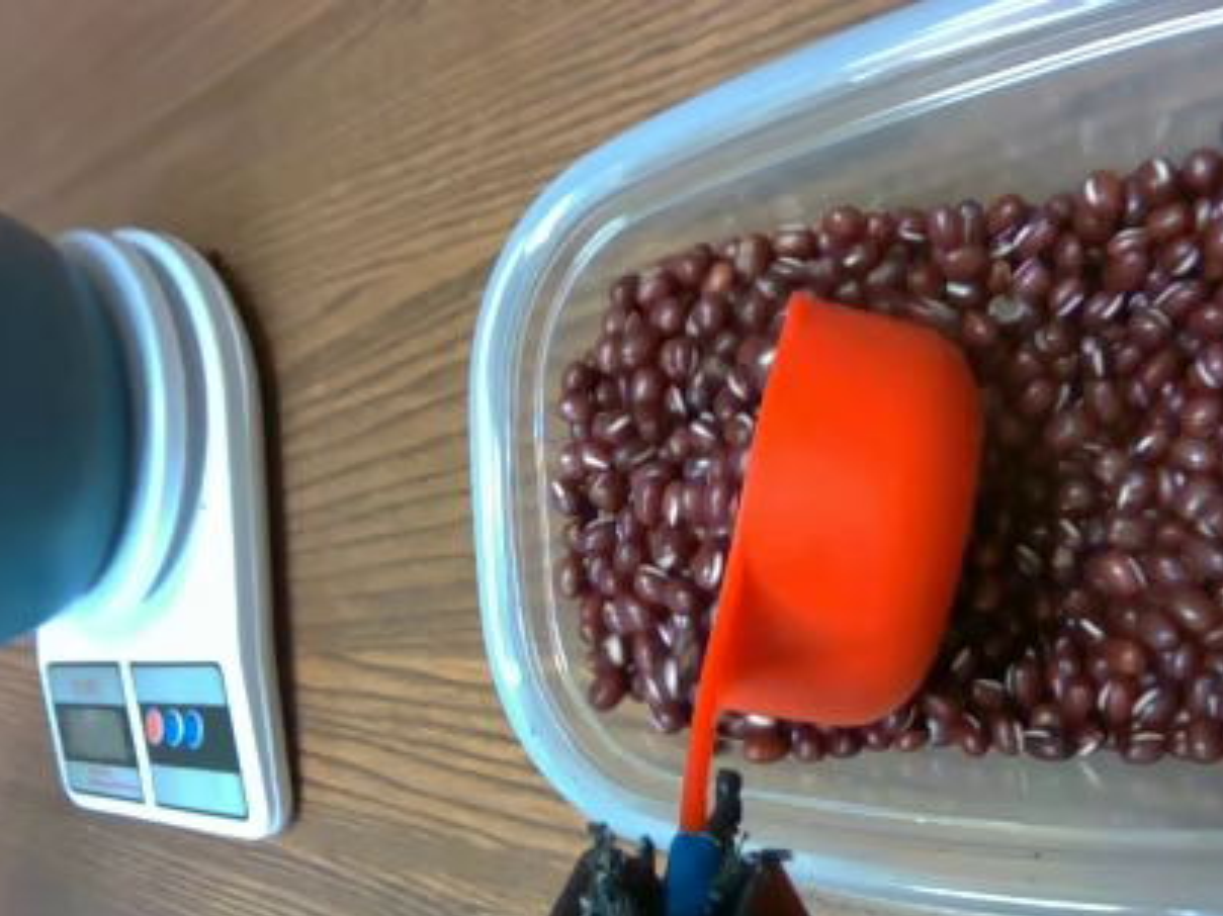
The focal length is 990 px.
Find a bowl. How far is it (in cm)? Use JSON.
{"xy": [966, 101], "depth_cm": 13.6}
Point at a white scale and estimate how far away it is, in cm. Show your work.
Pixel: (156, 650)
Edges: (126, 231), (172, 823)
Span in the image = √((172 - 126)² + (823 - 231)²) = 594 px
Real span ≈ 21.3 cm
Depth = focal length · real span / span in the image = 990 · 21.3 / 594 = 35.5 cm
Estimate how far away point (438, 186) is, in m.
0.294
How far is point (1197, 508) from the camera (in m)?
0.146
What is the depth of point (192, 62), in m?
0.377
